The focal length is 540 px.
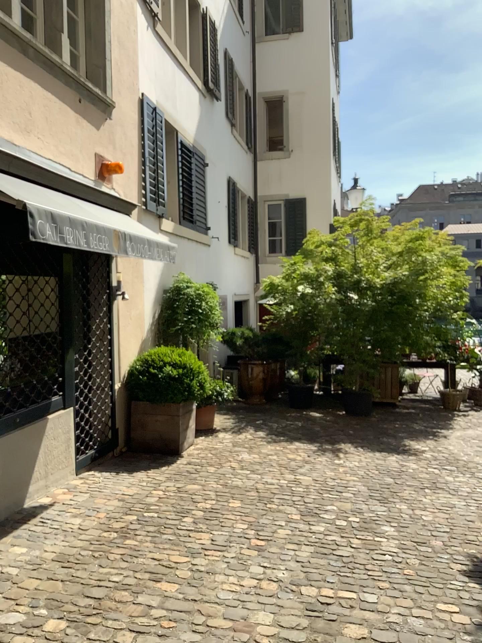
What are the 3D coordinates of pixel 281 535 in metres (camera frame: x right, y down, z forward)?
(0.27, 1.48, 3.69)

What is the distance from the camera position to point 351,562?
3305 millimetres

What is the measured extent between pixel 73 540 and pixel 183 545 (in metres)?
0.73

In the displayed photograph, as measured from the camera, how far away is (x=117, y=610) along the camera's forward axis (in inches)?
105

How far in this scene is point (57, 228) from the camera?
3.35 metres

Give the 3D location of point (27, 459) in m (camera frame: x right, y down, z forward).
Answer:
(-1.66, 1.08, 4.17)

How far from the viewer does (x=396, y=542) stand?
365cm

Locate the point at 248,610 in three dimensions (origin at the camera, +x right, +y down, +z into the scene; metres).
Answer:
(0.03, 1.46, 2.71)

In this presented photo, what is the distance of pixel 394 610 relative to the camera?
109 inches

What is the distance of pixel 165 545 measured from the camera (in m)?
3.44

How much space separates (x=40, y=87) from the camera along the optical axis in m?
4.35

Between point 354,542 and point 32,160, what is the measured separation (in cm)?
358

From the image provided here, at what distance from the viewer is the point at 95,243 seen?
153 inches

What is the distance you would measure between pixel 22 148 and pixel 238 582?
3.32 m

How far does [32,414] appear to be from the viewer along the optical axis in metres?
4.32
